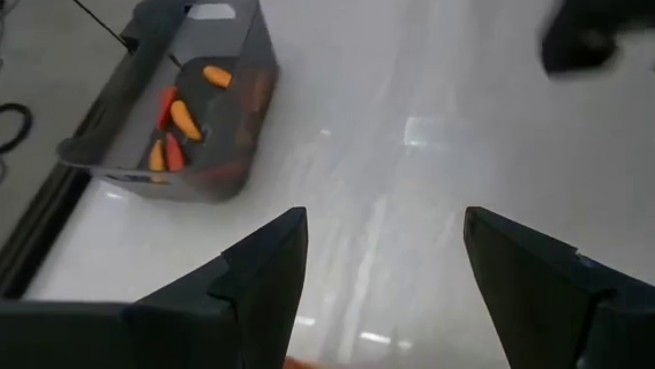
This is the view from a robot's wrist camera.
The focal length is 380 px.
<question>what's the in-plane offset to the grey bin at [183, 42] from the tool tip's line
I need it in centimeters. Round it. Don't use digits.</question>
<answer>Left twenty centimetres, then up four centimetres</answer>
<question>On which side, left or right, of the fingers is the small red pepper at [168, 96]?</question>
<answer>Left</answer>
<question>How far ahead of the fingertips, along the gripper's axis, is the small red pepper at [168, 96]? I need it in centimeters. Round it. Don't use digits.</question>
<answer>Thirty centimetres</answer>
<question>How far ahead, along the approach direction, is the grey bin at [183, 42] from the gripper fingers? I need it in centimeters. Round it. Don't use digits.</question>
<answer>Thirty-four centimetres</answer>
